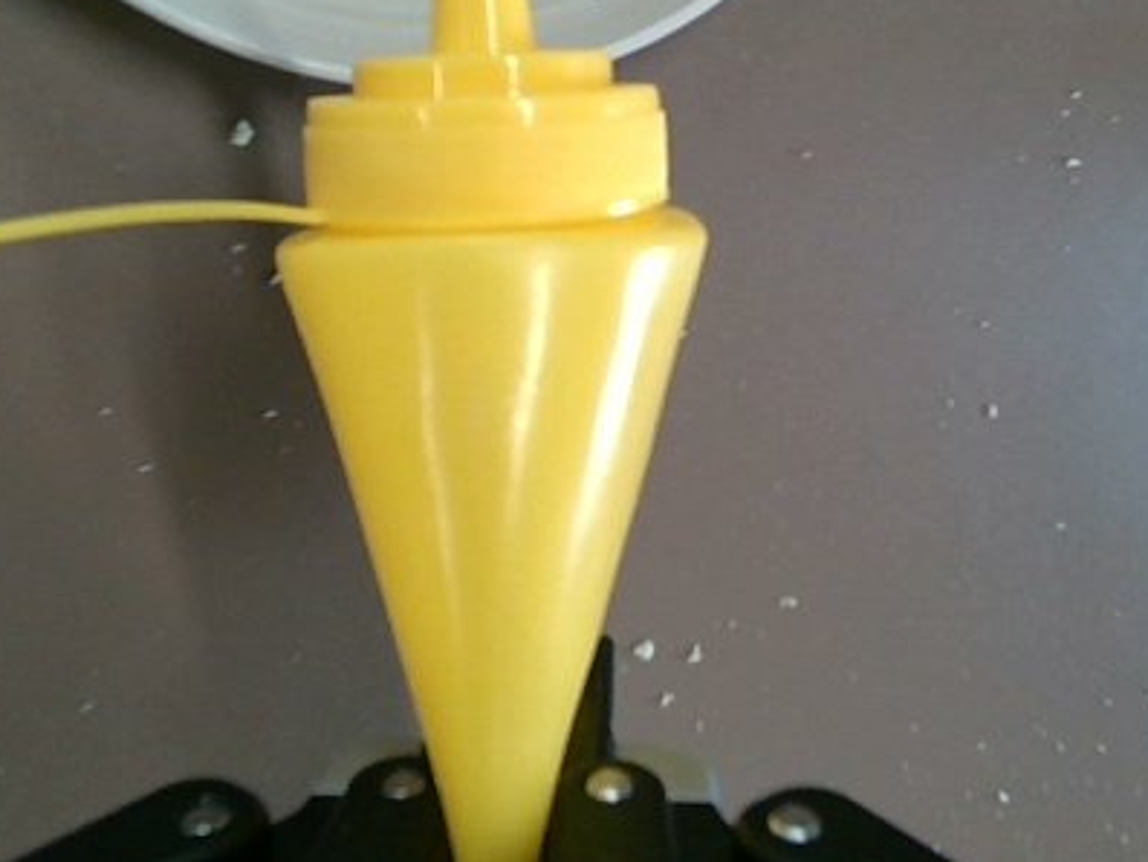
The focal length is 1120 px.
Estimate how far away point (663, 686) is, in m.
0.268
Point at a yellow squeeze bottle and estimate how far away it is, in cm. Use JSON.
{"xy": [487, 293], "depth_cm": 10.3}
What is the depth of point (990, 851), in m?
0.310
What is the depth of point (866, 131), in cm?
26.6
